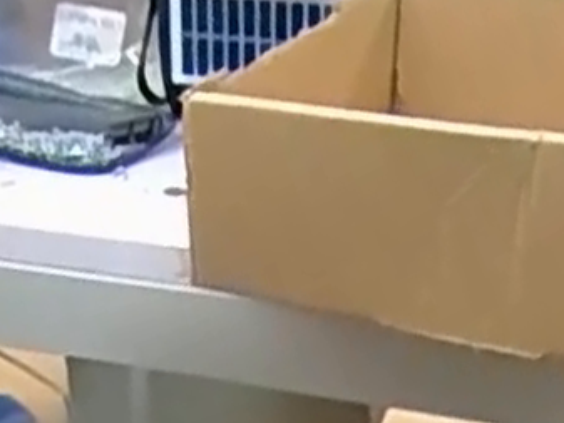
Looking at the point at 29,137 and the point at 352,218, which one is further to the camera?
the point at 29,137

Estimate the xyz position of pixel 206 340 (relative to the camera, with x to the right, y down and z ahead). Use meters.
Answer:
(-0.030, 0.052, 0.509)

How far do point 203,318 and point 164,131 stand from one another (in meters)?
0.14

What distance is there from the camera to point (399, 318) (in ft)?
1.36

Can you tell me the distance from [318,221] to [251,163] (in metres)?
0.03

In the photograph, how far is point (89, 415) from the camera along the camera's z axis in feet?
3.97

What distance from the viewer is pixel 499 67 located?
58.2cm

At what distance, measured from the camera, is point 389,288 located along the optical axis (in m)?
0.41

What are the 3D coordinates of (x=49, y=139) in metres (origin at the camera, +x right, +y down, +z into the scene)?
(-0.115, -0.036, 0.631)

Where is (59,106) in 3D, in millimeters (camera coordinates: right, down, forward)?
(-122, -58, 700)

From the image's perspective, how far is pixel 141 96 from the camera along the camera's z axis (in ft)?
2.22

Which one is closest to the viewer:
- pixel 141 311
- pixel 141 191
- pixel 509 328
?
pixel 509 328

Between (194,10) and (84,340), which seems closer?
(84,340)

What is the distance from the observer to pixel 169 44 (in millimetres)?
624

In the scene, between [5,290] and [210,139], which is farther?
[5,290]

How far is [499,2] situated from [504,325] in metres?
0.22

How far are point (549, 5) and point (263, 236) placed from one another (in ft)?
0.70

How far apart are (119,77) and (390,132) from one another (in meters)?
0.34

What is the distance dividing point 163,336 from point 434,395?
11.7cm

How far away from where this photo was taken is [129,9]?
0.74 meters

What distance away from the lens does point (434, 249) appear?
397 millimetres

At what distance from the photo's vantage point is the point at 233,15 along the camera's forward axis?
597 mm

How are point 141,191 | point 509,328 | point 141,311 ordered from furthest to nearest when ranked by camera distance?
point 141,191 → point 141,311 → point 509,328
